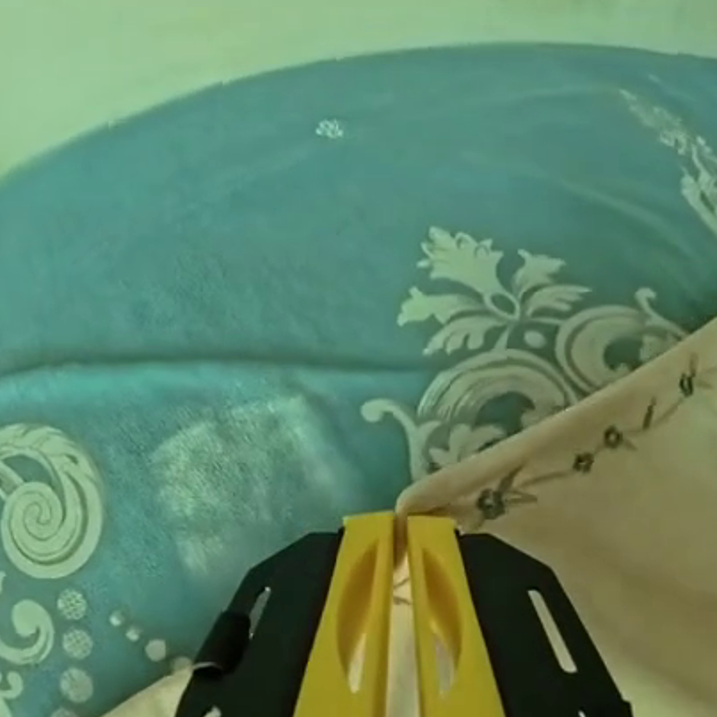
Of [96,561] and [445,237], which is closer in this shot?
[96,561]

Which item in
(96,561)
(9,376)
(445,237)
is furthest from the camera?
(445,237)

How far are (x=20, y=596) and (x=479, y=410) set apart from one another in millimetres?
281

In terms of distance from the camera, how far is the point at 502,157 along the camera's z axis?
0.428m

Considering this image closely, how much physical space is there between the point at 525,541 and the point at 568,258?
22.6 centimetres

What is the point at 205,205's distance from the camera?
37.1 centimetres

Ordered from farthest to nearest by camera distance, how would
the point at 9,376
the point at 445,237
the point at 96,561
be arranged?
the point at 445,237 > the point at 9,376 > the point at 96,561

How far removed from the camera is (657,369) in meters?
0.302

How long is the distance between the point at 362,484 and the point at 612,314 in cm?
22.3

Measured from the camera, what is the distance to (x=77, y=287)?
33.0cm

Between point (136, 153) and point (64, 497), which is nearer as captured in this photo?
point (64, 497)

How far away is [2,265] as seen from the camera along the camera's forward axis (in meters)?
0.346

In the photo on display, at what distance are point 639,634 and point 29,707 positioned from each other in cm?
33.1

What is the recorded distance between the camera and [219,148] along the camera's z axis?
1.347 ft

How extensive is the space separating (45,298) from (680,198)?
1.799ft

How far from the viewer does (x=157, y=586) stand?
0.224 m

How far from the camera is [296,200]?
37.6 centimetres

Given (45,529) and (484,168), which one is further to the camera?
(484,168)

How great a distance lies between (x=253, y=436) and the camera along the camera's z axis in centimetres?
27.1

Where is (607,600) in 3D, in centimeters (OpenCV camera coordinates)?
(13.2, 11.9, 21.9)

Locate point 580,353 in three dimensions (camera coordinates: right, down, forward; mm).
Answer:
(145, -10, 318)

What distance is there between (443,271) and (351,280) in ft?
0.205

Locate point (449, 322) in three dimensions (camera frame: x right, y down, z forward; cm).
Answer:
(5.6, -2.4, 32.1)
